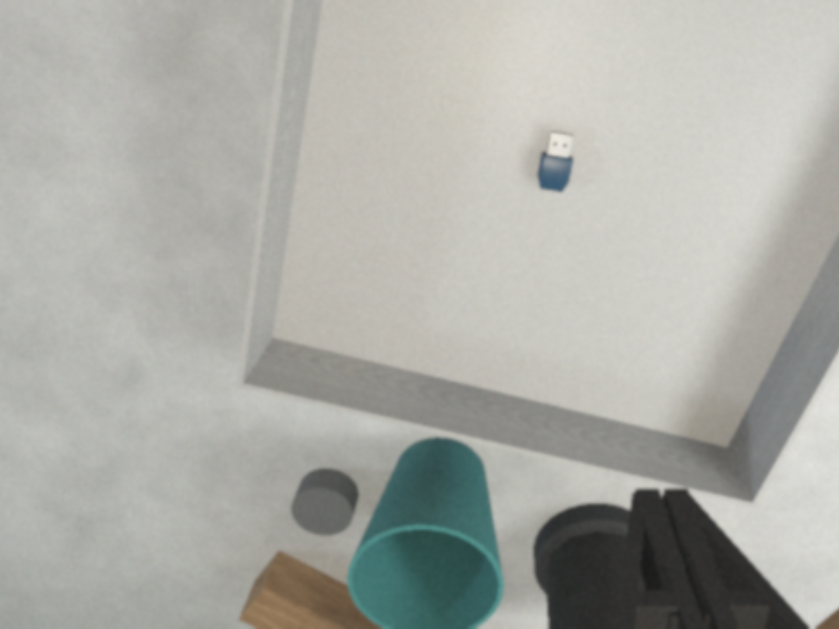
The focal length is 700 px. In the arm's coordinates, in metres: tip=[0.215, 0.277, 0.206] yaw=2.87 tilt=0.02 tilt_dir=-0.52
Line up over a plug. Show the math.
Plug: pixel (556, 163)
Where the gripper would land: (564, 171)
Gap right in the image ≈ -0.004 m
Gap up in the image ≈ 0.004 m
Image right, in the arm's axes = (cos(yaw), sin(yaw)) = (cos(2.87), sin(2.87)) = (-0.963, 0.268)
Image up, in the arm's axes = (-sin(yaw), cos(yaw)) = (-0.268, -0.963)
Move = gap right · image right + gap up · image up = -0.004 · (-0.963, 0.268) + 0.004 · (-0.268, -0.963) = (0.003, -0.005) m
Target = tip + move = (0.215, 0.277) + (0.003, -0.005) = (0.218, 0.272) m
Length of the move = √(0.003² + (-0.005)²) = 0.006 m
Lined up before moving (within 0.02 m)? 0.006 < 0.02, so yes
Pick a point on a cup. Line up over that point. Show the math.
Cup: pixel (429, 559)
Where the gripper would land: (564, 171)
Gap right in the image ≈ -0.083 m
Gap up in the image ≈ -0.250 m
Image right, in the arm's axes = (cos(yaw), sin(yaw)) = (cos(2.87), sin(2.87)) = (-0.963, 0.268)
Image up, in the arm's axes = (-sin(yaw), cos(yaw)) = (-0.268, -0.963)
Move = gap right · image right + gap up · image up = -0.083 · (-0.963, 0.268) + (-0.250) · (-0.268, -0.963) = (0.147, 0.219) m
Target = tip + move = (0.215, 0.277) + (0.147, 0.219) = (0.362, 0.496) m
Length of the move = √(0.147² + 0.219²) = 0.264 m
Lined up before moving (within 0.02 m)? 0.264 ≥ 0.02, so no
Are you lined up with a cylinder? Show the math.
Cylinder: pixel (325, 502)
Where the gripper would land: (564, 171)
Gap right in the image ≈ -0.155 m
Gap up in the image ≈ -0.224 m
Image right, in the arm's axes = (cos(yaw), sin(yaw)) = (cos(2.87), sin(2.87)) = (-0.963, 0.268)
Image up, in the arm's axes = (-sin(yaw), cos(yaw)) = (-0.268, -0.963)
Move = gap right · image right + gap up · image up = -0.155 · (-0.963, 0.268) + (-0.224) · (-0.268, -0.963) = (0.209, 0.174) m
Target = tip + move = (0.215, 0.277) + (0.209, 0.174) = (0.424, 0.451) m
Length of the move = √(0.209² + 0.174²) = 0.272 m
Lined up (within 0.02 m)? 0.272 ≥ 0.02, so no
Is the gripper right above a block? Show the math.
Block: pixel (301, 600)
Where the gripper would land: (564, 171)
Gap right in the image ≈ -0.179 m
Gap up in the image ≈ -0.304 m
Image right, in the arm's axes = (cos(yaw), sin(yaw)) = (cos(2.87), sin(2.87)) = (-0.963, 0.268)
Image up, in the arm's axes = (-sin(yaw), cos(yaw)) = (-0.268, -0.963)
Move = gap right · image right + gap up · image up = -0.179 · (-0.963, 0.268) + (-0.304) · (-0.268, -0.963) = (0.254, 0.245) m
Target = tip + move = (0.215, 0.277) + (0.254, 0.245) = (0.469, 0.522) m
Length of the move = √(0.254² + 0.245²) = 0.353 m
Lined up (within 0.02 m)? 0.353 ≥ 0.02, so no
